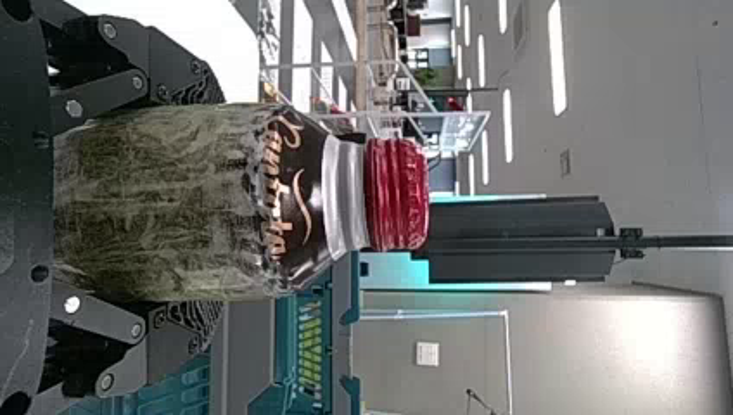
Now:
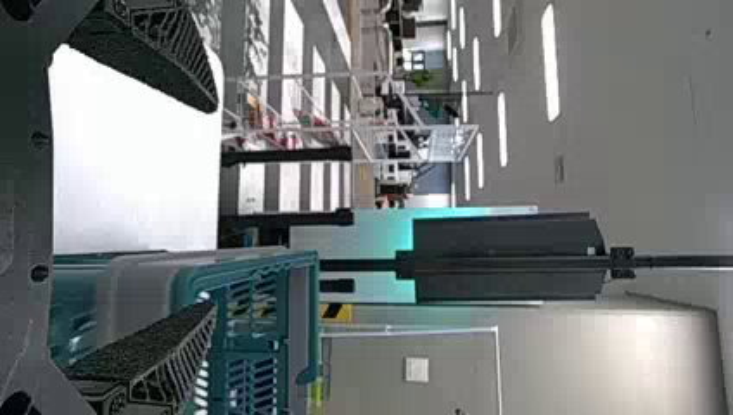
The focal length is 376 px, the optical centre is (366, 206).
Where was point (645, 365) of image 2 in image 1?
[652, 349]
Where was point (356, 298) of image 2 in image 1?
[370, 281]
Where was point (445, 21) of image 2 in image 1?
[449, 19]
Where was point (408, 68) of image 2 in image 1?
[413, 66]
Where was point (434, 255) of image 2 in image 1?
[449, 236]
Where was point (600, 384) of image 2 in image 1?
[608, 368]
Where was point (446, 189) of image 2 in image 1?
[450, 187]
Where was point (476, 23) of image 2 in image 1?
[480, 22]
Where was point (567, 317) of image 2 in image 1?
[576, 302]
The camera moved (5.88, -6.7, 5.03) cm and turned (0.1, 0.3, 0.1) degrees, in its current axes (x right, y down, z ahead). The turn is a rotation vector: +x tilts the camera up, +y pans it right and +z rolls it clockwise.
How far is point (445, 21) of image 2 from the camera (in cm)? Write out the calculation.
In image 1: (449, 19)
Lens distortion: small
Without the rotation = (449, 19) rotated by (-0.1, -0.3, -0.1) degrees = (447, 20)
Disparity in x = 447 - 445 = 2 px, too small to triangulate
Estimated depth ≈ 643.6 cm
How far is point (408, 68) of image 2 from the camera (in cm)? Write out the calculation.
In image 1: (413, 66)
Lens distortion: small
Without the rotation = (413, 66) rotated by (-0.1, -0.3, -0.1) degrees = (411, 67)
Disparity in x = 411 - 408 = 3 px, too small to triangulate
Estimated depth ≈ 644.9 cm
